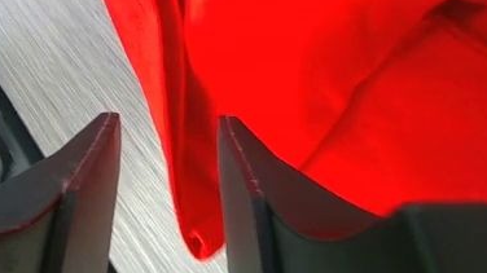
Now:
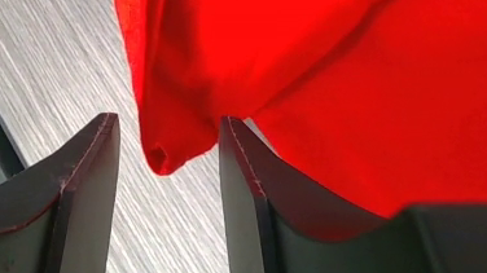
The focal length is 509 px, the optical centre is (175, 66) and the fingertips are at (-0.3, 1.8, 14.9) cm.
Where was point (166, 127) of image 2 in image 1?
[201, 217]
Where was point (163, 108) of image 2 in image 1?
[197, 197]
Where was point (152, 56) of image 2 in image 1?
[180, 144]
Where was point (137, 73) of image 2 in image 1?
[169, 158]
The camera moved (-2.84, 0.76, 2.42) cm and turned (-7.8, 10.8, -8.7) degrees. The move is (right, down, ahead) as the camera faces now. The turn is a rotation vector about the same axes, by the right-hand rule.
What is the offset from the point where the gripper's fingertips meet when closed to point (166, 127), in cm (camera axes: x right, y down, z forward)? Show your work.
In image 1: (201, 217)
Lens distortion: small
With the camera's turn undone = (201, 217) rotated by (7.8, -10.8, 8.7) degrees = (88, 140)
Shift in x = 88 - 166 = -78 px
Pixels from centre = 88 - 175 = -87 px
Depth = (focal length · move right - pixels from centre · move ahead) / shift = (509 · (-2.84) - (-87) · 2.42) / (-78) = (-1445.56 - (-210.54)) / (-78) = -1235.02 / (-78) = 15.8 cm
Right of the camera = (x - centre x) · depth / focal length = (166 - 175) · 15.8 / 509 = -0.3 cm
Down from the camera = (y - centre y) · depth / focal length = (127 - 66) · 15.8 / 509 = 1.9 cm
Offset = (right, down, depth) - fingertips = (-0.3, 1.9, 15.8) - (-0.3, 1.8, 14.9) = (0.0, 0.1, 0.9) cm
Would the fingertips close on that exact spot? maybe
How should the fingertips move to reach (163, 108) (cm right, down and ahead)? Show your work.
In image 1: (197, 197)
Lens distortion: small
With the camera's turn undone = (197, 197) rotated by (7.8, -10.8, 8.7) degrees = (87, 121)
Shift in x = 87 - 163 = -76 px
Pixels from centre = 87 - 175 = -88 px
Depth = (focal length · move right - pixels from centre · move ahead) / shift = (509 · (-2.84) - (-88) · 2.42) / (-76) = (-1445.56 - (-212.96)) / (-76) = -1232.6 / (-76) = 16.2 cm
Right of the camera = (x - centre x) · depth / focal length = (163 - 175) · 16.2 / 509 = -0.4 cm
Down from the camera = (y - centre y) · depth / focal length = (108 - 66) · 16.2 / 509 = 1.3 cm
Offset = (right, down, depth) - fingertips = (-0.4, 1.3, 16.2) - (-0.3, 1.8, 14.9) = (-0.1, -0.5, 1.3) cm
Would the fingertips close on that exact spot? maybe
